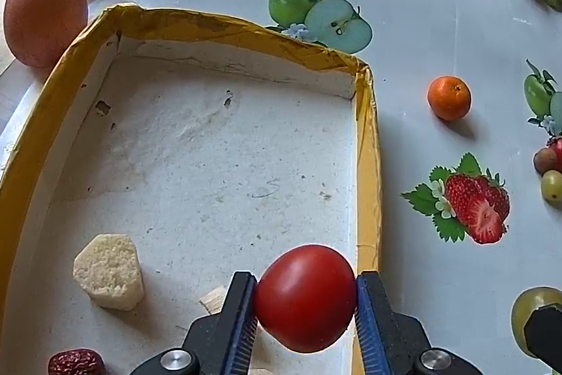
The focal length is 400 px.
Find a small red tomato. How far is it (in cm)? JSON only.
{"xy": [304, 304], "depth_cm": 10.8}
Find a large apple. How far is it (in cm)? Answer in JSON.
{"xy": [47, 8], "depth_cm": 21.6}
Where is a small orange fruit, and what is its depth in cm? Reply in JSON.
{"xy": [449, 94], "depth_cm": 29.0}
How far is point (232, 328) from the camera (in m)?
0.092
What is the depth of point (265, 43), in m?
0.260
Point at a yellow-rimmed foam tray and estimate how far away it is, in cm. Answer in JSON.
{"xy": [224, 142], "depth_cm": 25.2}
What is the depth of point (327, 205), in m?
0.247
